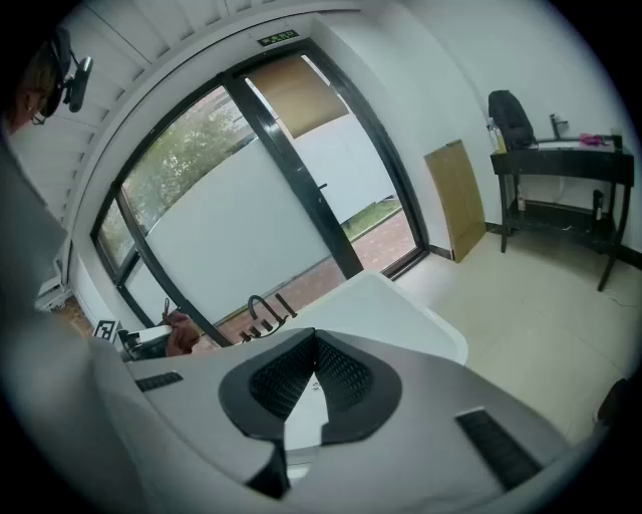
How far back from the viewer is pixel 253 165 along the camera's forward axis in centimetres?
100.5

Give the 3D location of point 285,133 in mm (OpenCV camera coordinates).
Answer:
(-257, -911, 957)

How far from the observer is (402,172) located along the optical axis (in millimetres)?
1133

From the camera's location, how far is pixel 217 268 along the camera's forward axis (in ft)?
3.796

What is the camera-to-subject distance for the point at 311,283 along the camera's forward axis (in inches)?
52.35

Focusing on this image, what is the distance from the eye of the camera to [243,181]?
1023 millimetres

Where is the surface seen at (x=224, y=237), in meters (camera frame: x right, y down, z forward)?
(-0.769, -0.127, 1.105)

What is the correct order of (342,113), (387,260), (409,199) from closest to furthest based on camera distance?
(342,113) < (409,199) < (387,260)

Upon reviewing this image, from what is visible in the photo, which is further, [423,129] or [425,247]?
[425,247]

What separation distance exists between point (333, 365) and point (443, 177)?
1.399 metres

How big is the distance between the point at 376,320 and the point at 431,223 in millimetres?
1008

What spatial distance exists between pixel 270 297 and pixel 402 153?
1.695m

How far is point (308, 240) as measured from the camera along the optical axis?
1.226 m

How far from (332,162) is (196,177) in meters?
1.108

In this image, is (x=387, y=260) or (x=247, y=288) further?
(x=387, y=260)

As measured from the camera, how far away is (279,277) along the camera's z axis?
1.266 metres

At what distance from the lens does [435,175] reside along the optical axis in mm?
881
